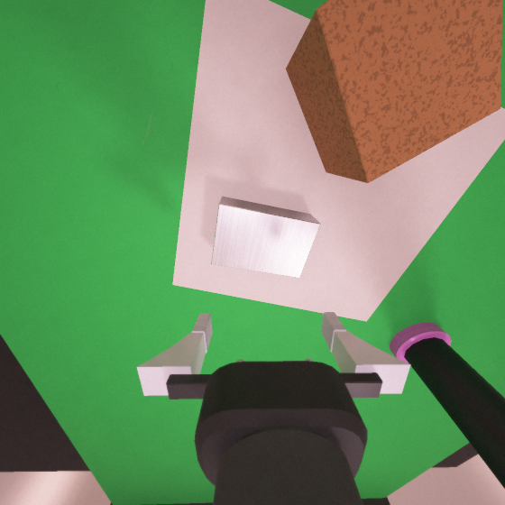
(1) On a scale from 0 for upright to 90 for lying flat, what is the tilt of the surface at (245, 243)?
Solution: Roughly 90°
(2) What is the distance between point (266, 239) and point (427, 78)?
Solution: Roughly 0.15 metres
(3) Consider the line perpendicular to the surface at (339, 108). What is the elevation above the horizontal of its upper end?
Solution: Roughly 0°
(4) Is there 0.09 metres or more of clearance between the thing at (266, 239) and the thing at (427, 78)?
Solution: No
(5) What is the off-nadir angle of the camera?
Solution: Roughly 28°
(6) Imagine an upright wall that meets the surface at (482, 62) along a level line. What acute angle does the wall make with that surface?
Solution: Roughly 90°
